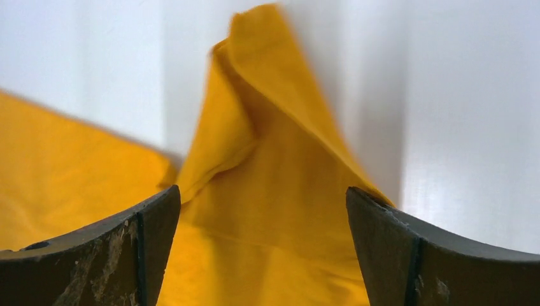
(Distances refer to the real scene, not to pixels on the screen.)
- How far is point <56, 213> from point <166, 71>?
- Roughly 15.8 centimetres.
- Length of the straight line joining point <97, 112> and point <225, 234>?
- Around 13.6 centimetres.
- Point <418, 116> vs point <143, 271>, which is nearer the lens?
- It's point <143, 271>.
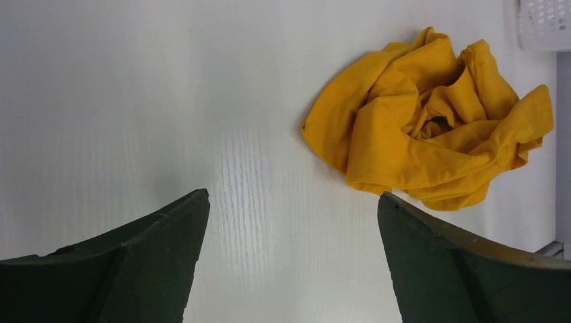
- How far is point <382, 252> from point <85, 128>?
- Roughly 29.5 centimetres.
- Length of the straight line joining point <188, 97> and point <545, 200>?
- Around 73.3 centimetres.
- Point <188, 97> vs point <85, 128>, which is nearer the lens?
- It's point <85, 128>.
